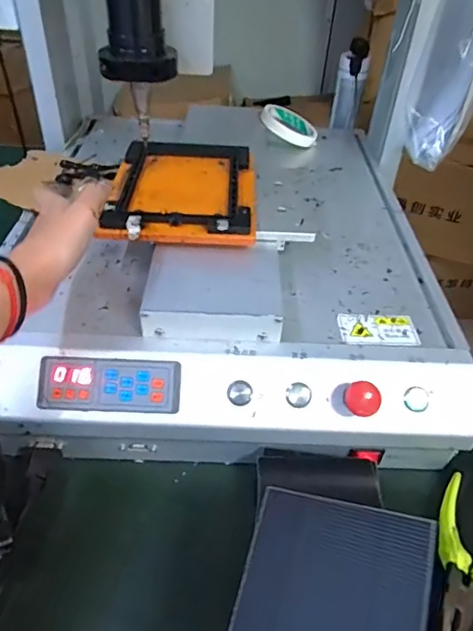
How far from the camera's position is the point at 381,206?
2.058 ft

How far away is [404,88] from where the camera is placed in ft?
2.107

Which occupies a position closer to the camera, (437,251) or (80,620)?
(80,620)

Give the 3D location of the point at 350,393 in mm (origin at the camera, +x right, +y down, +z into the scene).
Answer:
(93, 64, 403)

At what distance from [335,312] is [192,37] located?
33.7 cm

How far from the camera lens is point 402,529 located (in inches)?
10.62

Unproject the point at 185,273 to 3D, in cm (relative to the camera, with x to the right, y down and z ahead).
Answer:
(-4.6, -3.8, 44.6)

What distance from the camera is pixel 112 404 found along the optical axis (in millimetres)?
408

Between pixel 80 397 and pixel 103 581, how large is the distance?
14.7 cm

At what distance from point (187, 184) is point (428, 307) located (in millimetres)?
288

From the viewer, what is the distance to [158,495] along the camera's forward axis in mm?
440

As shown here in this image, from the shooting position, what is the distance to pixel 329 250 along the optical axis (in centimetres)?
54.3

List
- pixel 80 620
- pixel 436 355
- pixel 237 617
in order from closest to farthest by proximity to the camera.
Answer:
1. pixel 237 617
2. pixel 80 620
3. pixel 436 355

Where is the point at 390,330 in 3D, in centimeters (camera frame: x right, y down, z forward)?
(14.1, 1.3, 45.0)

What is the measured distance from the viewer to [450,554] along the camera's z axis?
0.398 m

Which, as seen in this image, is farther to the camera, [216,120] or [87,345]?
[216,120]

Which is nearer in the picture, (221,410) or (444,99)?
(221,410)

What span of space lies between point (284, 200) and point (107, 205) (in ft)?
0.624

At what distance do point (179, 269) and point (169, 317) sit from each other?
0.161 feet

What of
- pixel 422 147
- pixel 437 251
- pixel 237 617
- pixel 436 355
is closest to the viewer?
pixel 237 617

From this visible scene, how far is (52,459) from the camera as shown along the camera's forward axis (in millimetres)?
445

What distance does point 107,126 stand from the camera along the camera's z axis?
0.771 meters

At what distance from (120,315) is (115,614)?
241 mm
